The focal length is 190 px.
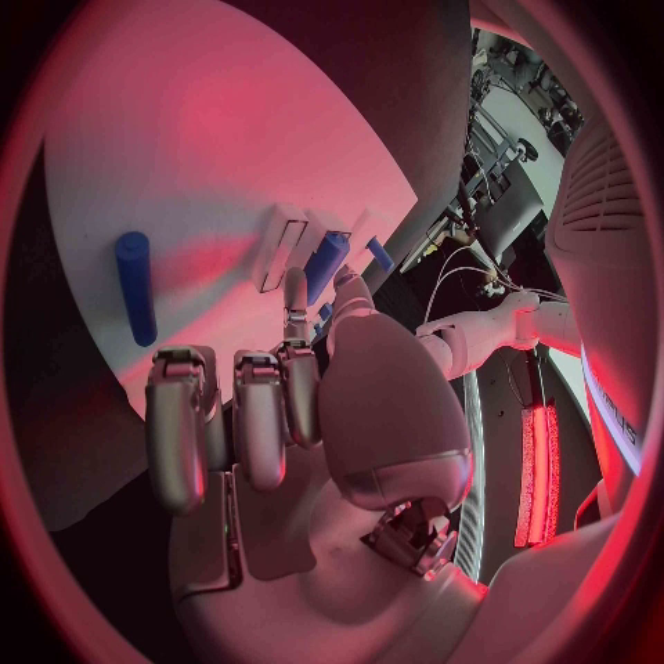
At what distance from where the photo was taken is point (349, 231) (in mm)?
149

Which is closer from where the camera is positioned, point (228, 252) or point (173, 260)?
point (173, 260)

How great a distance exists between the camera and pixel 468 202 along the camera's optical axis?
21.74 inches

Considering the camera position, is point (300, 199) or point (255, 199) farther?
point (300, 199)

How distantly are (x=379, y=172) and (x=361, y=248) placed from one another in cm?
9.9

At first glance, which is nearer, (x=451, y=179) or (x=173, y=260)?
(x=173, y=260)

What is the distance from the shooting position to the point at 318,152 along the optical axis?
0.298 feet

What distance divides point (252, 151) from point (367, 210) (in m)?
0.144

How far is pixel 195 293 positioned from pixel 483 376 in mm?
3545

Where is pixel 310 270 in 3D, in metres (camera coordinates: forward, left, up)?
(0.145, 0.013, 0.039)

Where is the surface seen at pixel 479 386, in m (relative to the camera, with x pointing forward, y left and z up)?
(2.349, -2.448, -0.711)

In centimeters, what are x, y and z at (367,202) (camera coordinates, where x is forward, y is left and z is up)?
(17.0, -4.1, 10.5)

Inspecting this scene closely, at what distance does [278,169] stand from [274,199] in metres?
0.016

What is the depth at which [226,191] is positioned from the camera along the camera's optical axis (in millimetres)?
72

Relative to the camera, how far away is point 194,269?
0.088 m

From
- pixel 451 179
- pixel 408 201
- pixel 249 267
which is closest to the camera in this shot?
pixel 249 267

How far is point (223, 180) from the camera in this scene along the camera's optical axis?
0.067m

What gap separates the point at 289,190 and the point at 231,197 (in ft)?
0.122

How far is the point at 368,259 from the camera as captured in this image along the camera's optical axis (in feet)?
1.022

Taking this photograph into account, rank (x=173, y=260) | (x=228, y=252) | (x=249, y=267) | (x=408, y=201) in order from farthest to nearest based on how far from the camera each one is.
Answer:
(x=408, y=201)
(x=249, y=267)
(x=228, y=252)
(x=173, y=260)

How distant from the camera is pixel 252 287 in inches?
5.64

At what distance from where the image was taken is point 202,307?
114 mm

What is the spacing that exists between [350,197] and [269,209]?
8.0 cm
